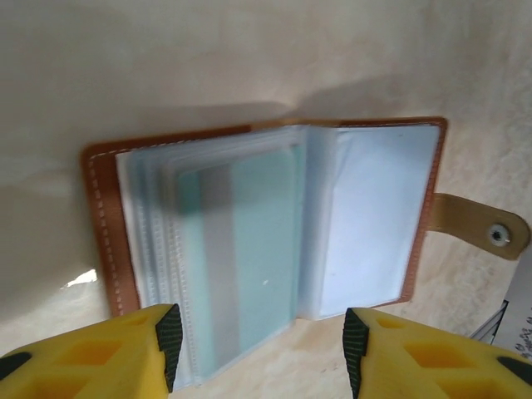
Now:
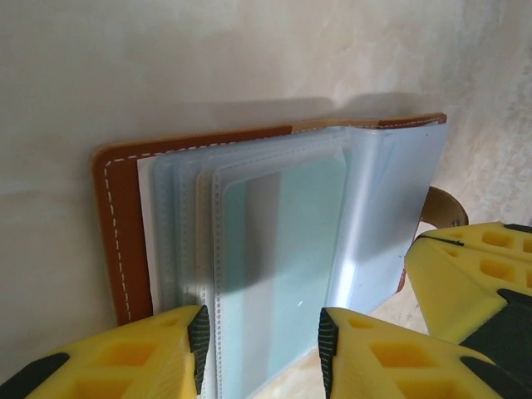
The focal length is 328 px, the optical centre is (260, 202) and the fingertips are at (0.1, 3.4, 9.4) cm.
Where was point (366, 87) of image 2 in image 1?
[335, 94]
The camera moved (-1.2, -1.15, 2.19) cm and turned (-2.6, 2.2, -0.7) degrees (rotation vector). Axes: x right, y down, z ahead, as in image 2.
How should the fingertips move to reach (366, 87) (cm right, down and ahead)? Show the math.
Match in image 1: (335, 94)
Lens distortion: small
With the camera's turn undone = (335, 94) rotated by (2.6, -2.2, 0.7) degrees = (324, 79)
Parallax in x = 324 − 366 = -42 px
Pixels from centre = 324 − 260 = 64 px
Depth = (focal length × move right − pixels from centre × move ahead) / parallax = (328 × (-1.2) − 64 × 2.19) / (-42) = (-393.6 − 140.16) / (-42) = -533.76 / (-42) = 12.7 cm
Right of the camera = (x − centre x) × depth / focal length = (366 − 260) × 12.7 / 328 = 4.1 cm
Down from the camera = (y − centre y) × depth / focal length = (87 − 202) × 12.7 / 328 = -4.5 cm
Offset = (right, down, depth) − fingertips = (4.1, -4.5, 12.7) − (0.1, 3.4, 9.4) = (4.0, -7.9, 3.3) cm
Between the fingers? no
